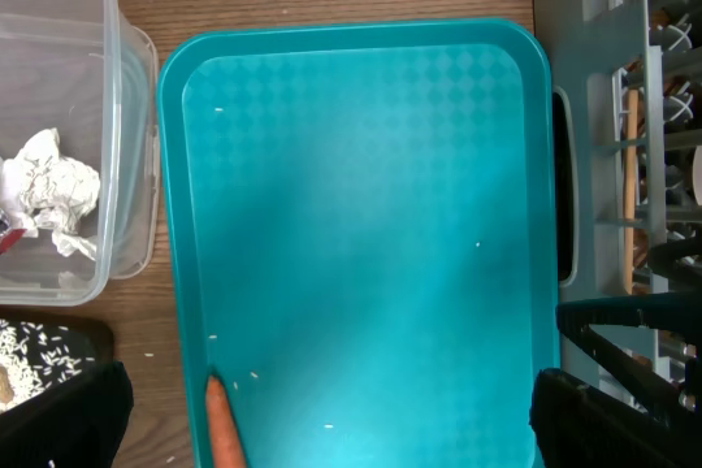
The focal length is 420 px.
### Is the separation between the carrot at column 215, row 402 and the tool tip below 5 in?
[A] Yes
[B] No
[B] No

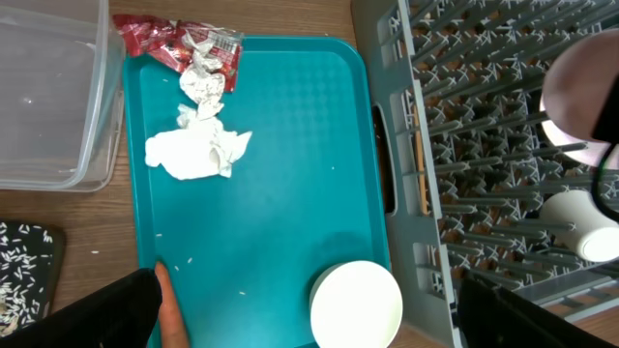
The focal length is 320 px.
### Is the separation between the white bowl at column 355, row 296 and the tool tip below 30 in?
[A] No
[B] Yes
[B] Yes

